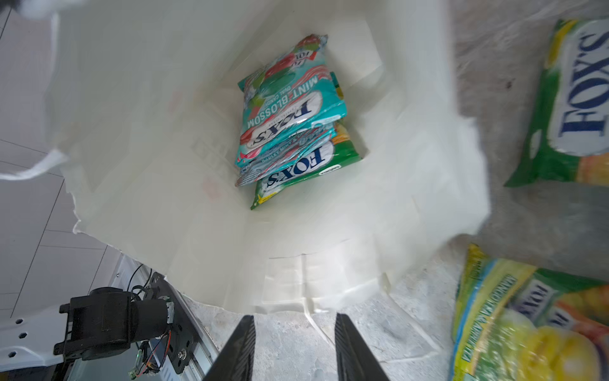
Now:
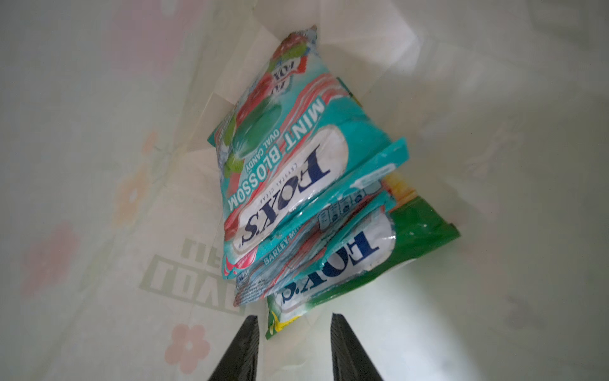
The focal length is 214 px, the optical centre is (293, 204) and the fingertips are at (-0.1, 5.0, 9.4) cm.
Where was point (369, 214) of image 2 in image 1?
[323, 137]
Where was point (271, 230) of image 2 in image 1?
[273, 137]
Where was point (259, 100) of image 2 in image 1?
[283, 67]
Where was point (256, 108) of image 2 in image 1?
[280, 71]
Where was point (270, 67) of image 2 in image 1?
[294, 50]
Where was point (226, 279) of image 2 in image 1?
[236, 166]
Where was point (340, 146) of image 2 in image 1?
[319, 101]
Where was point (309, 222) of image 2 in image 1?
[294, 139]
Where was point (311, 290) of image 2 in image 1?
[285, 180]
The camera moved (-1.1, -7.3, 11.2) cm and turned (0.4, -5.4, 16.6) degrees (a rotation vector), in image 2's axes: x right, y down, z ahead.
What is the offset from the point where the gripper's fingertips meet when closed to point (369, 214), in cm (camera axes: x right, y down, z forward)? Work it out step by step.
Match in image 1: (323, 137)
Lens distortion: small, but non-square pixels can throw off triangulation
Depth by eye ≈ 11.6 cm
Right of the camera = (x - centre x) * depth / focal length = (369 - 293) * 11.6 / 214 = 4.1 cm
Down from the camera = (y - centre y) * depth / focal length = (214 - 204) * 11.6 / 214 = 0.5 cm
From the fingertips = (right, down, depth) - fingertips = (4.1, 0.5, 11.6) - (-0.1, 5.0, 9.4) = (4.2, -4.5, 2.2) cm
Would closing now pinch that exact spot? no
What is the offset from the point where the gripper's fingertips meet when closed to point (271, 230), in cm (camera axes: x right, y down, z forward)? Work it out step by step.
Match in image 1: (273, 137)
Lens distortion: small, but non-square pixels can throw off triangulation
Depth by eye ≈ 13.4 cm
Right of the camera = (x - centre x) * depth / focal length = (271 - 293) * 13.4 / 214 = -1.4 cm
Down from the camera = (y - centre y) * depth / focal length = (230 - 204) * 13.4 / 214 = 1.6 cm
From the fingertips = (right, down, depth) - fingertips = (-1.4, 1.6, 13.4) - (-0.1, 5.0, 9.4) = (-1.3, -3.4, 4.0) cm
Would closing now pinch that exact spot? no
